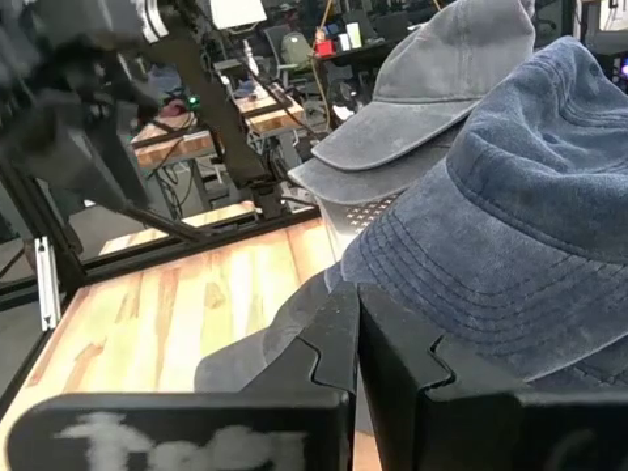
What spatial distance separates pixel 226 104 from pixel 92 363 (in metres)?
0.404

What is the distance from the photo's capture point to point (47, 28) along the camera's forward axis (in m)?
0.267

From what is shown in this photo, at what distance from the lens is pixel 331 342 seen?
0.073 m

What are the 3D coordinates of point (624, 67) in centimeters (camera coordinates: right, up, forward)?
(223.2, 120.6, 295.6)

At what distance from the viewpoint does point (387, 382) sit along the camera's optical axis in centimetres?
7.8

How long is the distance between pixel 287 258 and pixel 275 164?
0.597 feet

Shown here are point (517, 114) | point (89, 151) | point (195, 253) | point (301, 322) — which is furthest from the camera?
point (195, 253)

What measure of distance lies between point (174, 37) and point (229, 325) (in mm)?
378

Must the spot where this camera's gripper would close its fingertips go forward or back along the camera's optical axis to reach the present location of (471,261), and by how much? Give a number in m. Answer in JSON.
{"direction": "forward", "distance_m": 0.078}

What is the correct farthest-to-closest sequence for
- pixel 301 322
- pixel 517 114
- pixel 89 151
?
1. pixel 301 322
2. pixel 89 151
3. pixel 517 114

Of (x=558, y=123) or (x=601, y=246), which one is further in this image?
(x=558, y=123)

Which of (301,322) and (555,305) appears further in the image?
(301,322)

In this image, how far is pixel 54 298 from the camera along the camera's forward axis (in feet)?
2.254

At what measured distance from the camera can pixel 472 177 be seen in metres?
0.198

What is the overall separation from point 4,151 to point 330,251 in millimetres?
459

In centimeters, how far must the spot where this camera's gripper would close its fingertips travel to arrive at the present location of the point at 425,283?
9.2

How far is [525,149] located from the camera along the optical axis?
0.203 metres

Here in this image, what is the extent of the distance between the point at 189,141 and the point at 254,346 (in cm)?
148.3

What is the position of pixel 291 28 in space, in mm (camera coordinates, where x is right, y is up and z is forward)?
(-200, 1844, 3764)

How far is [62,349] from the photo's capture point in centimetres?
60.3

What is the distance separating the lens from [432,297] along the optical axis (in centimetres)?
18.9

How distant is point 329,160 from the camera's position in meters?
0.354

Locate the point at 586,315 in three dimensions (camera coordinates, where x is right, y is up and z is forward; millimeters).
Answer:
(115, -34, 174)

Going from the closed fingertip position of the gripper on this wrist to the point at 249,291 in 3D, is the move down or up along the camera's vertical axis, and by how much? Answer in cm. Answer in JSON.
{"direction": "down", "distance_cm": 6.3}

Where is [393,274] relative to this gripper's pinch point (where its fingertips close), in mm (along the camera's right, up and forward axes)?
(25, 0, 93)

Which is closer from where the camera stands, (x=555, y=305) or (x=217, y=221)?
(x=555, y=305)

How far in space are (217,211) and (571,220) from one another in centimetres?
78.8
